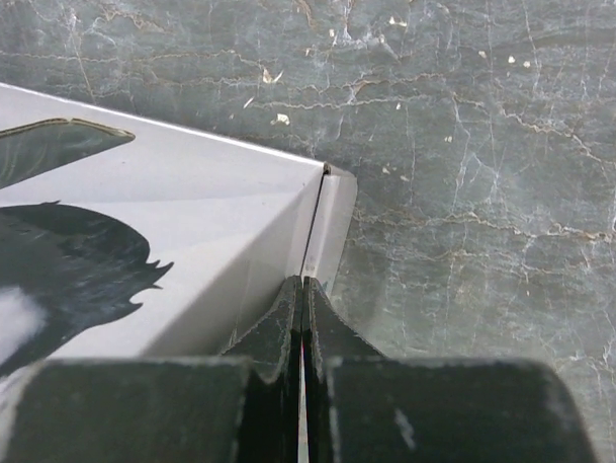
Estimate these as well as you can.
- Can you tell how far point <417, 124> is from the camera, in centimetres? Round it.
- Approx. 20 centimetres.
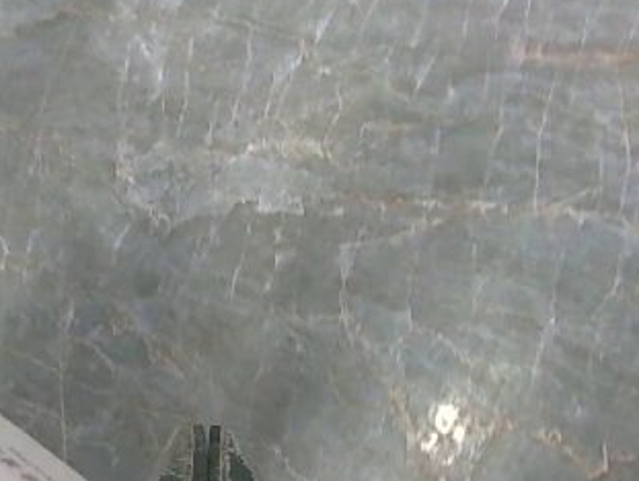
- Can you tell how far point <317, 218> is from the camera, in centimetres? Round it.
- Approx. 29 centimetres.
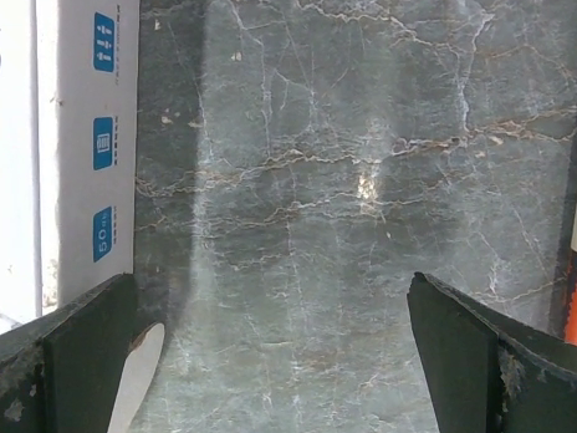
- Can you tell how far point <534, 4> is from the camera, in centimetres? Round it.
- Approx. 16 centimetres.
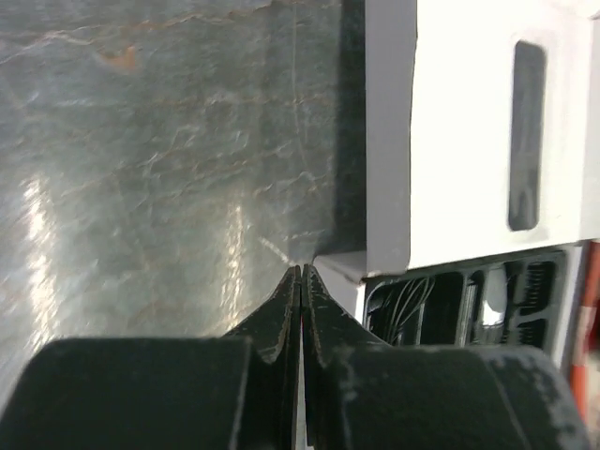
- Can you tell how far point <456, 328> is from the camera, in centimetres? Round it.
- Approx. 30 centimetres.
